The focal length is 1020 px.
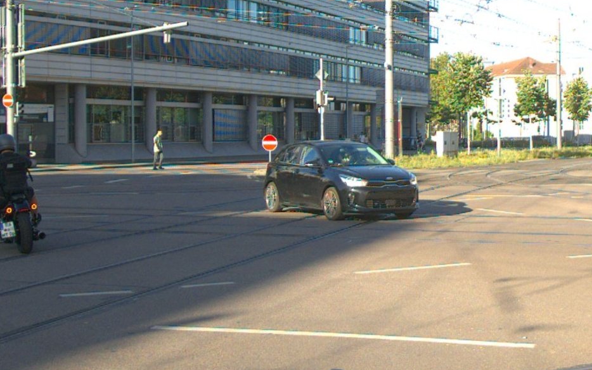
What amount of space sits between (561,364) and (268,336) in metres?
2.27

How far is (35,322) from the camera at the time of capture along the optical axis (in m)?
8.93

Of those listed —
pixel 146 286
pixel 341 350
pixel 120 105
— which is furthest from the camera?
pixel 120 105

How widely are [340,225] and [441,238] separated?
2.89m

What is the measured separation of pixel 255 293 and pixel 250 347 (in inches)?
104

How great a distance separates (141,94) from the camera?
208 ft

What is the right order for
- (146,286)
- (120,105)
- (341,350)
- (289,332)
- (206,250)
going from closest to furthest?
(341,350) → (289,332) → (146,286) → (206,250) → (120,105)

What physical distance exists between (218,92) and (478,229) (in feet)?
180

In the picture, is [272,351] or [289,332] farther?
[289,332]

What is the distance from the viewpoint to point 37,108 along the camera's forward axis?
57.4m

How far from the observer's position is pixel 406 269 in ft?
38.4

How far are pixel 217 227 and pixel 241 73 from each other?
53.4 m

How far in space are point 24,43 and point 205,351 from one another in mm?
45776

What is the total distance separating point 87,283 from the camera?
11264mm

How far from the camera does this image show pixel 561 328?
8.03 meters

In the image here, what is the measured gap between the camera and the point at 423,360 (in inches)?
277

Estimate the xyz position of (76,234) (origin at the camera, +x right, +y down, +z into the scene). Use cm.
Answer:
(-356, 76, 1699)

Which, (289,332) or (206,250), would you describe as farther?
(206,250)

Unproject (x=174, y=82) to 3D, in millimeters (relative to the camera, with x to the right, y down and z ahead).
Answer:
(-7516, -6106, 64106)

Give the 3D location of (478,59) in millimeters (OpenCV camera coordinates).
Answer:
(10617, -6990, 58856)

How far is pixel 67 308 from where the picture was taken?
9.48 meters

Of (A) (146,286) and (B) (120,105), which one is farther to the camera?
(B) (120,105)

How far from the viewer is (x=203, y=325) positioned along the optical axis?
8.41 m
